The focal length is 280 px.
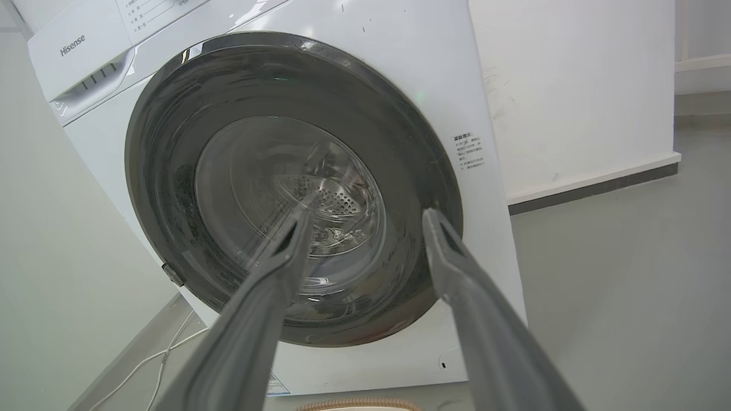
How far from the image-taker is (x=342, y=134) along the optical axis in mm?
345

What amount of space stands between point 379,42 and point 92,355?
57.34 inches

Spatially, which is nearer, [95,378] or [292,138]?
[292,138]

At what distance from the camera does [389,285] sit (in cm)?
43.7

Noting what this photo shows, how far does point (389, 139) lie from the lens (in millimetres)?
326

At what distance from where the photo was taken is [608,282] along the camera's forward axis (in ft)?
2.118

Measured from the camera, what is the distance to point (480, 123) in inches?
13.21

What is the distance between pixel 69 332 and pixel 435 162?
4.473 ft

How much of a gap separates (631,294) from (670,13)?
728 mm

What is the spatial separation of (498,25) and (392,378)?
0.922m

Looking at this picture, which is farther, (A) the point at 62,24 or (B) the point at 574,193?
(B) the point at 574,193

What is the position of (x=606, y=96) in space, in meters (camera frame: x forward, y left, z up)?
(0.794, -0.704, 0.307)

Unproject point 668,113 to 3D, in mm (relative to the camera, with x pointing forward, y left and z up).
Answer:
(785, -894, 262)

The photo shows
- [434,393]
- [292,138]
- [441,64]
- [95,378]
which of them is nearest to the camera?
[441,64]

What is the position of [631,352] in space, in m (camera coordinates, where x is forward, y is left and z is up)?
(0.504, -0.502, -0.282)

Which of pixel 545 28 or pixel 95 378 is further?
pixel 95 378

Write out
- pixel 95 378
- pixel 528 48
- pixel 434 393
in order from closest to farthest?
pixel 434 393, pixel 528 48, pixel 95 378

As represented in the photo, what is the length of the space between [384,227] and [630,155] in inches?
37.14

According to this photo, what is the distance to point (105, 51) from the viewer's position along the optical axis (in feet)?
1.300

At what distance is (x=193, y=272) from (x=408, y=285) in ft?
1.199

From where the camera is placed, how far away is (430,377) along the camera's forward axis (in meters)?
0.566

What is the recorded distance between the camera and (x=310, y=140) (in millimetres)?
406

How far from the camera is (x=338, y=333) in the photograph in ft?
1.575
